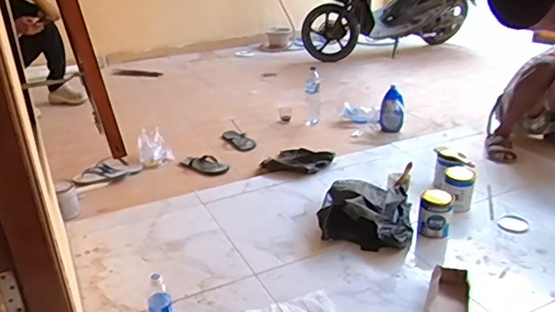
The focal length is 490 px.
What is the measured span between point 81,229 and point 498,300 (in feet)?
4.55

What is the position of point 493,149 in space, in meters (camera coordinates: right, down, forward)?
(0.991, -0.027, 2.275)

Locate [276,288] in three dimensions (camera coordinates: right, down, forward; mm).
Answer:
(-2, 391, 1436)

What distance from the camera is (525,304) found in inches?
54.61

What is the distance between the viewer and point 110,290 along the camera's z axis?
56.61 inches

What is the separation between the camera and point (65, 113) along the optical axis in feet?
8.96

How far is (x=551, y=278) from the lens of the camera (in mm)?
1492

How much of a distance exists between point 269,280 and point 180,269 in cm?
28.1

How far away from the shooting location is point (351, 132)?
102.89 inches

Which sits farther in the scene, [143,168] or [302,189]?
[143,168]

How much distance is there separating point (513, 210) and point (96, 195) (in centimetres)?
160.9

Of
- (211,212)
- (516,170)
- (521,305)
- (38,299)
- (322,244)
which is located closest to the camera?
(38,299)

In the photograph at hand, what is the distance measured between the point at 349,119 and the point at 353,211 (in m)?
1.13

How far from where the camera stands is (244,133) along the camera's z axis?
2.58 metres

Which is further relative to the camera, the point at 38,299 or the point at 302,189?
the point at 302,189

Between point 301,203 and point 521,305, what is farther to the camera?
point 301,203

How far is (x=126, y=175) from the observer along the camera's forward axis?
7.007 feet

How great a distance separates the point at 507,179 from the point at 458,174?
0.32 m

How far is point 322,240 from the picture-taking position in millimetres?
1595

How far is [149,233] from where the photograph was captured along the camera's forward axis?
172.8cm

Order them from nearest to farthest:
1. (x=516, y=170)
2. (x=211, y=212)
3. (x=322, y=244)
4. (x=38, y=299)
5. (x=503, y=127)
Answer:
1. (x=38, y=299)
2. (x=322, y=244)
3. (x=211, y=212)
4. (x=516, y=170)
5. (x=503, y=127)

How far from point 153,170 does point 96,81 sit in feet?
3.82

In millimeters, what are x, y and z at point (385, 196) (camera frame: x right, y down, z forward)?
(393, 147, 1792)
